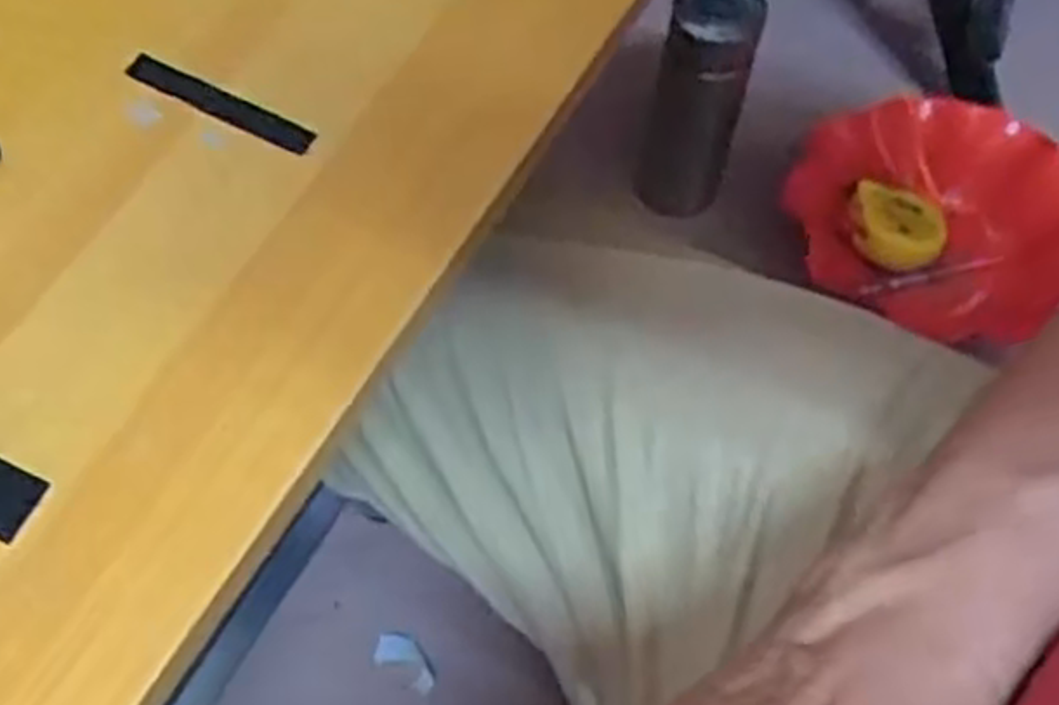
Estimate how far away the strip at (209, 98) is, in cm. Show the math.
Endpoints: (129, 63), (311, 146)
Actual span: about 6.3 cm
Apparent span = sqrt((311 - 129)^2 + (146 - 63)^2) = 200 px
Focal length: about 1190 px
Depth = focal length * actual span / apparent span = 1190 * 6.3 / 200 = 37.5 cm
